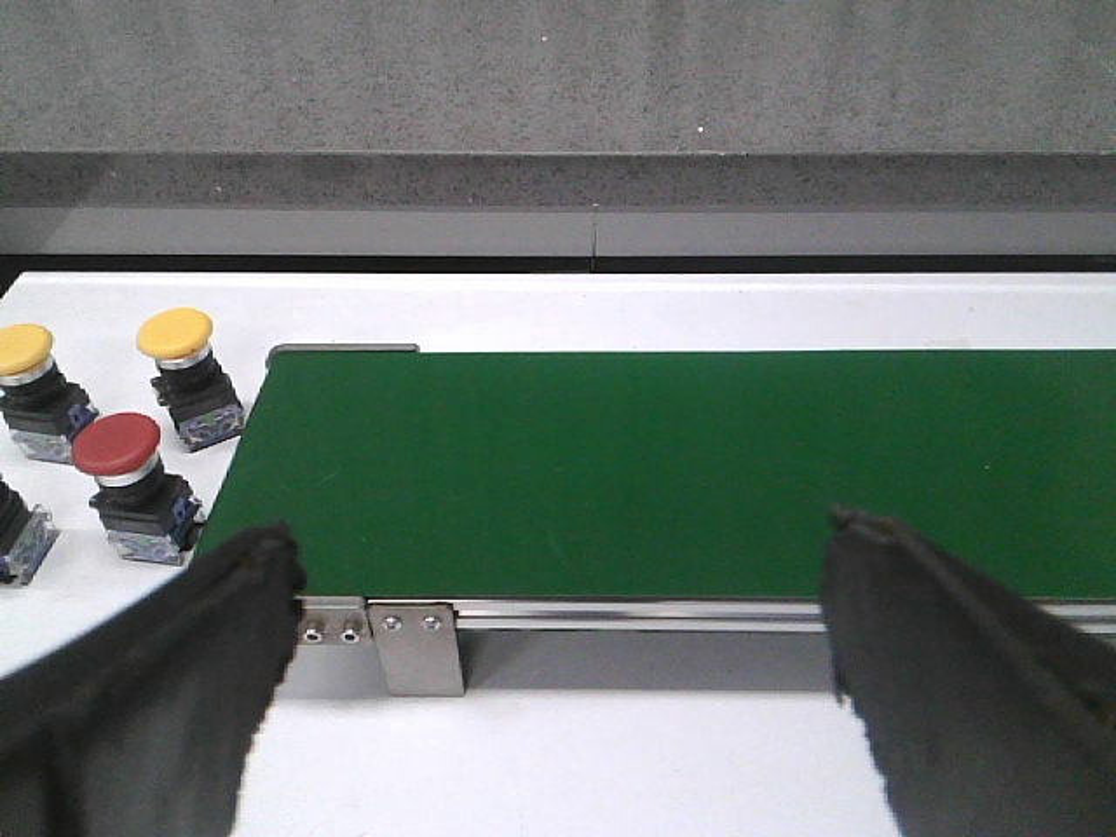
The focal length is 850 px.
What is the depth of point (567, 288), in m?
0.60
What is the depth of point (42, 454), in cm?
48.2
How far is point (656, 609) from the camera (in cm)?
33.9
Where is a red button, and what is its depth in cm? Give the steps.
Position in the image: (117, 443)
Endpoints: (74, 444), (157, 444)
Apparent size = 157 − 74 = 83 px
Actual size ≈ 3.7 cm
Depth = focal length × actual size ÷ apparent size = 850 × 3.7 ÷ 83 = 37.9 cm
